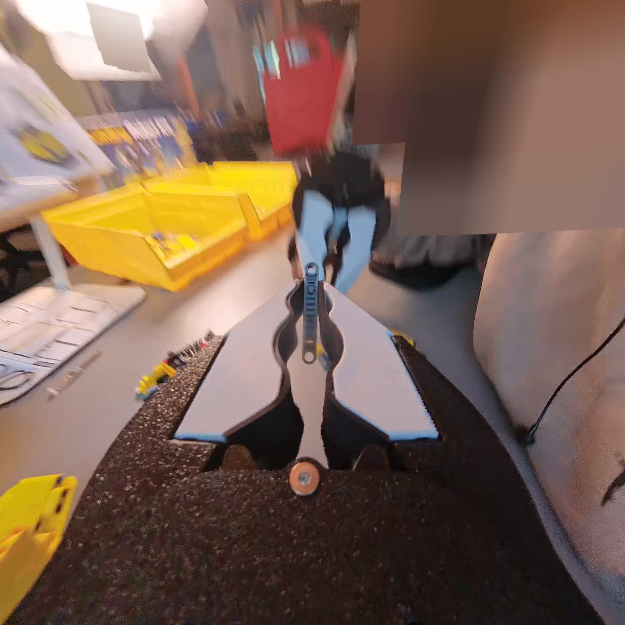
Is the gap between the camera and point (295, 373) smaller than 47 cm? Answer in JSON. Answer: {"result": true}
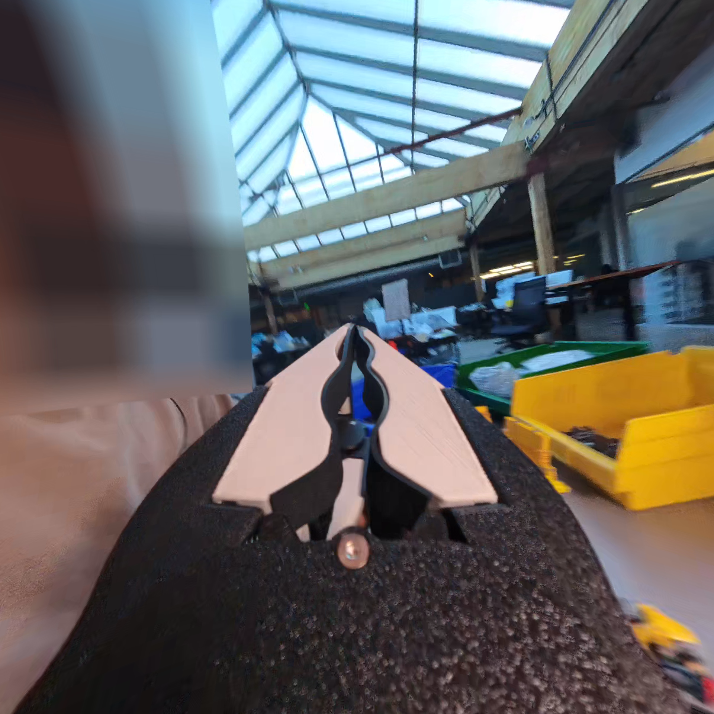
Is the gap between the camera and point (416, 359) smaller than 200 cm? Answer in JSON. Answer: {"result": false}
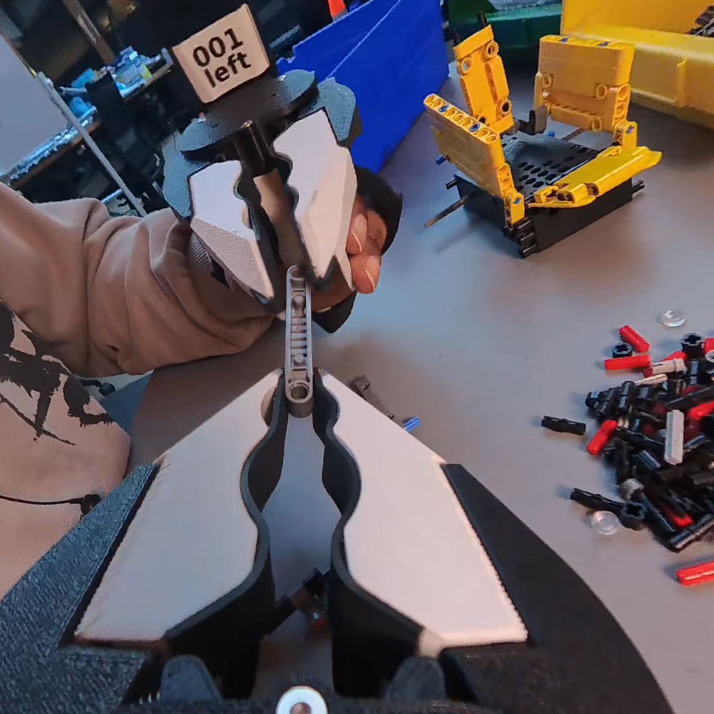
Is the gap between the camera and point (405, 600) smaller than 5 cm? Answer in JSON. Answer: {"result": false}
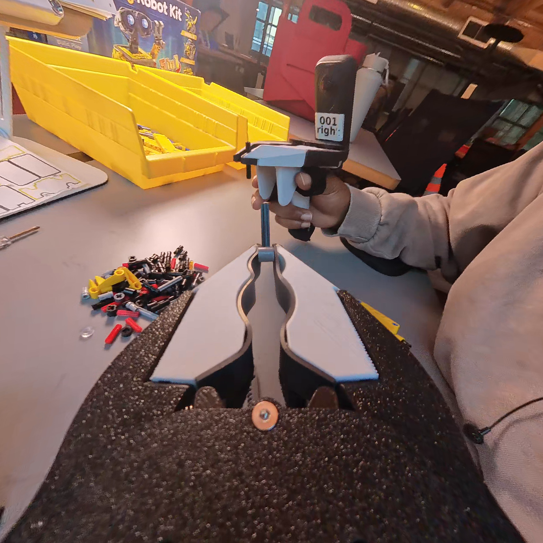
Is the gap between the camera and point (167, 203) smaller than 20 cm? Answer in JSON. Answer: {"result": false}
